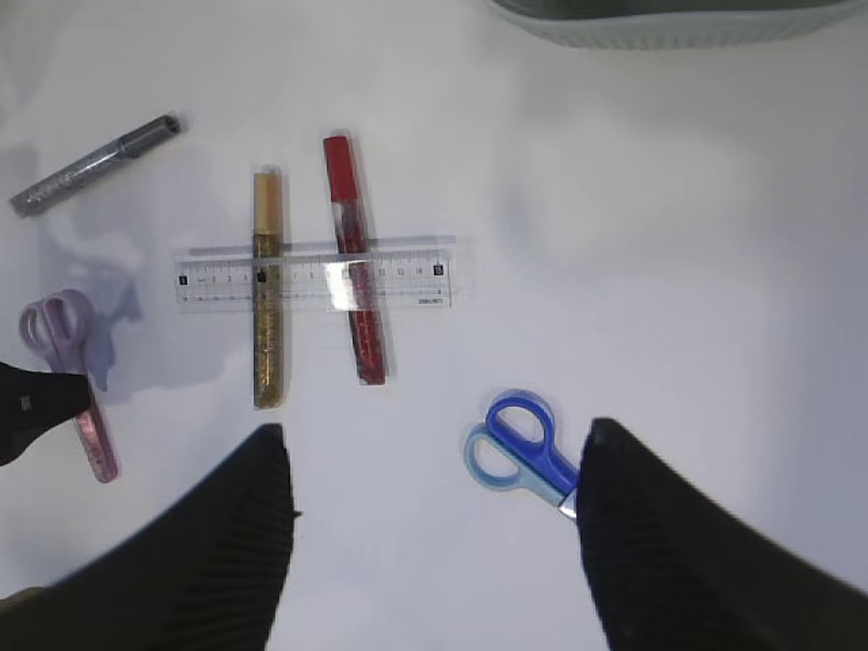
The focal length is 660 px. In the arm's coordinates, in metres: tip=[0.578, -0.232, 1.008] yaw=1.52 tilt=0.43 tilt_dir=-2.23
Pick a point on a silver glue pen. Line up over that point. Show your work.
Silver glue pen: at (46, 193)
Where the gripper would land: (576, 274)
Gap right in the image ≈ -0.316 m
Gap up in the image ≈ 0.035 m
Image right, in the arm's axes = (cos(yaw), sin(yaw)) = (cos(1.52), sin(1.52)) = (0.051, 0.999)
Image up, in the arm's axes = (-sin(yaw), cos(yaw)) = (-0.999, 0.051)
Move = gap right × image right + gap up × image up = -0.316 × (0.051, 0.999) + 0.035 × (-0.999, 0.051) = (-0.051, -0.314) m
New position = tip + move = (0.578, -0.232) + (-0.051, -0.314) = (0.527, -0.546) m
Length of the move = √((-0.051)² + (-0.314)²) = 0.318 m
Lined up before moving (within 0.02 m)? 0.318 ≥ 0.02, so no
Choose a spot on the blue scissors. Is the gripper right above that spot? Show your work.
Blue scissors: at (544, 474)
Where the gripper would land: (576, 274)
Gap right in the image ≈ -0.010 m
Gap up in the image ≈ -0.099 m
Image right, in the arm's axes = (cos(yaw), sin(yaw)) = (cos(1.52), sin(1.52)) = (0.051, 0.999)
Image up, in the arm's axes = (-sin(yaw), cos(yaw)) = (-0.999, 0.051)
Move = gap right × image right + gap up × image up = -0.010 × (0.051, 0.999) + (-0.099) × (-0.999, 0.051) = (0.098, -0.015) m
New position = tip + move = (0.578, -0.232) + (0.098, -0.015) = (0.676, -0.247) m
Length of the move = √(0.098² + (-0.015)²) = 0.099 m
Lined up (within 0.02 m)? 0.099 ≥ 0.02, so no
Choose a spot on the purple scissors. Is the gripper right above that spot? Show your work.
Purple scissors: at (56, 322)
Where the gripper would land: (576, 274)
Gap right in the image ≈ -0.323 m
Gap up in the image ≈ -0.046 m
Image right, in the arm's axes = (cos(yaw), sin(yaw)) = (cos(1.52), sin(1.52)) = (0.051, 0.999)
Image up, in the arm's axes = (-sin(yaw), cos(yaw)) = (-0.999, 0.051)
Move = gap right × image right + gap up × image up = -0.323 × (0.051, 0.999) + (-0.046) × (-0.999, 0.051) = (0.029, -0.325) m
New position = tip + move = (0.578, -0.232) + (0.029, -0.325) = (0.607, -0.557) m
Length of the move = √(0.029² + (-0.325)²) = 0.326 m
Lined up (within 0.02 m)? 0.326 ≥ 0.02, so no
